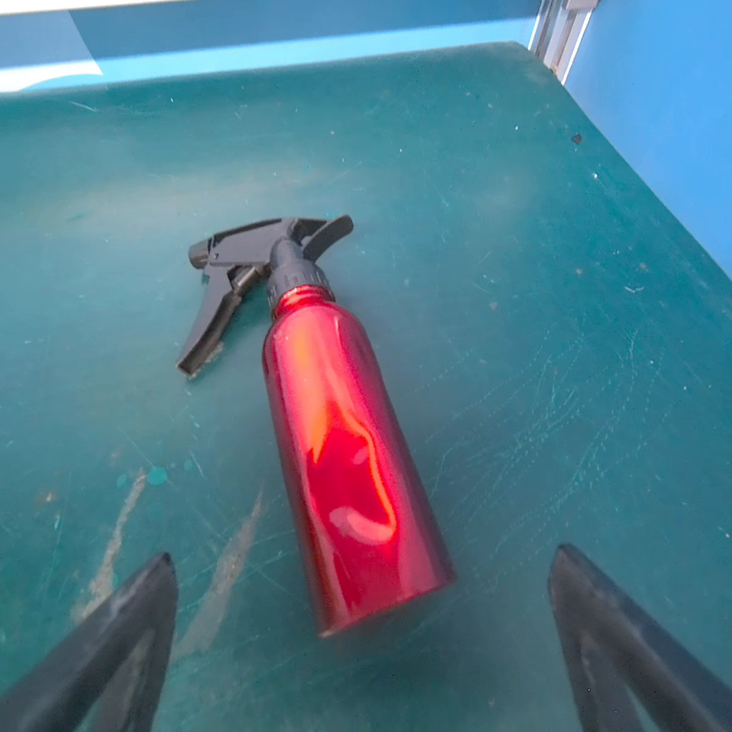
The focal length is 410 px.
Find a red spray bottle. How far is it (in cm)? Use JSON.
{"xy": [365, 524], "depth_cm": 12.9}
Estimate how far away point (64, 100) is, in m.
0.335
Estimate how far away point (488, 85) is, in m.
0.356
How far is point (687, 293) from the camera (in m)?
0.238
